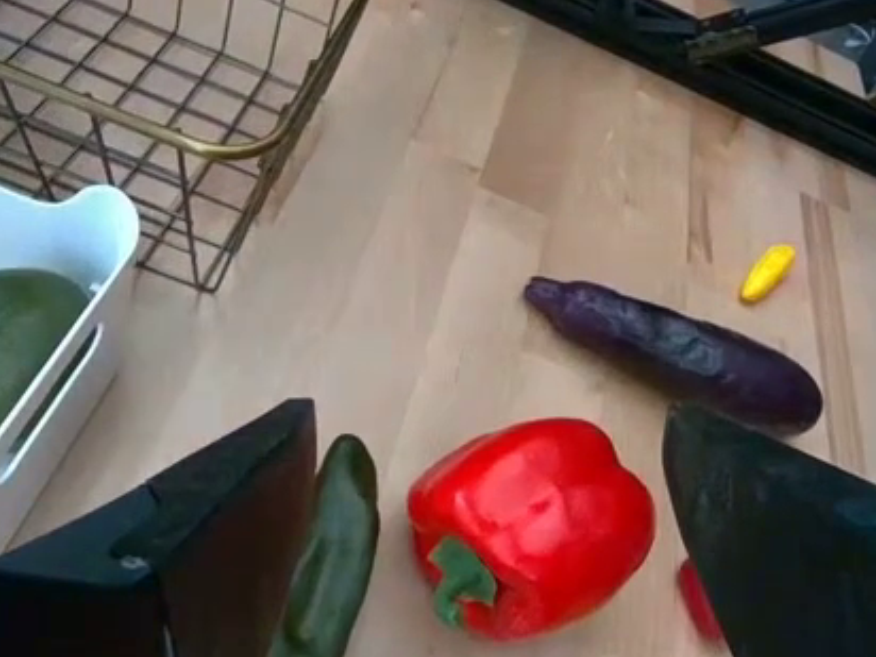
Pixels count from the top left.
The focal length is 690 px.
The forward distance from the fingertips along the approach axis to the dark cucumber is 4.0 inches.
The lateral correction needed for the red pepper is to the right.
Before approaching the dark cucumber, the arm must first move 1.8 inches left and 4.1 inches down.
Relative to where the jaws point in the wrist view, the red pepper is 3.6 inches down.
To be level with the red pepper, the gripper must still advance 3.9 inches.
